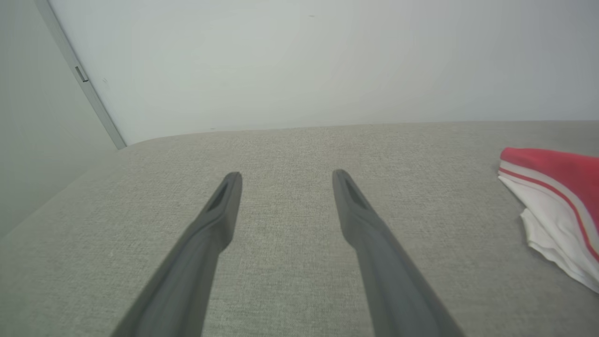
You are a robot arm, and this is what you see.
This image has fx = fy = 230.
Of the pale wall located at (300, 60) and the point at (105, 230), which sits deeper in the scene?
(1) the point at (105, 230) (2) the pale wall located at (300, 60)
2
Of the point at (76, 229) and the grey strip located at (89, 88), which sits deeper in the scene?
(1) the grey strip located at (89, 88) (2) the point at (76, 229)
1
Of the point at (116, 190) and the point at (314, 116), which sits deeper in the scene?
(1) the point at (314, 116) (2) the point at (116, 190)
1
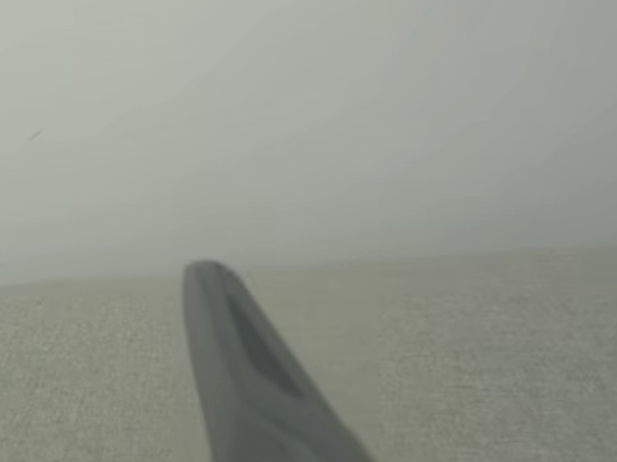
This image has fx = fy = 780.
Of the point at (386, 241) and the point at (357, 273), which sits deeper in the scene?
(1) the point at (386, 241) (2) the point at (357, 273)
1
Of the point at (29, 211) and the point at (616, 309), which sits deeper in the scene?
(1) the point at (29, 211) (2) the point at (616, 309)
1
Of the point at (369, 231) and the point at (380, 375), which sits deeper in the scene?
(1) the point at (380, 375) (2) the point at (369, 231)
2
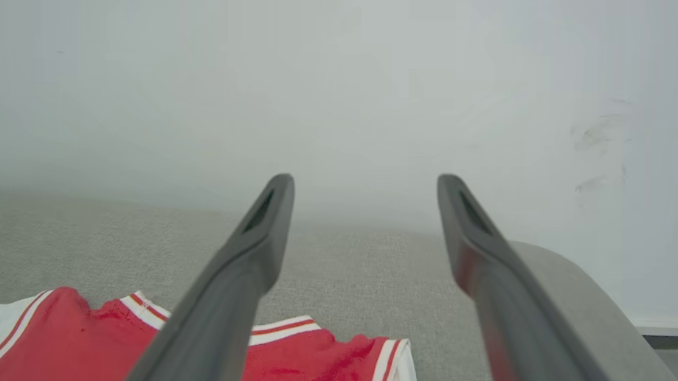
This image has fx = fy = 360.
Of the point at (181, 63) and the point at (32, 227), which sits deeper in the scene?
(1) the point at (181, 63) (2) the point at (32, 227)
1
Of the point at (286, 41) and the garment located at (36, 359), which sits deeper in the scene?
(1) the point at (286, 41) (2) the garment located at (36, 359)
1
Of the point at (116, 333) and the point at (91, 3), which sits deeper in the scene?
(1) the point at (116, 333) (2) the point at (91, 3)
2
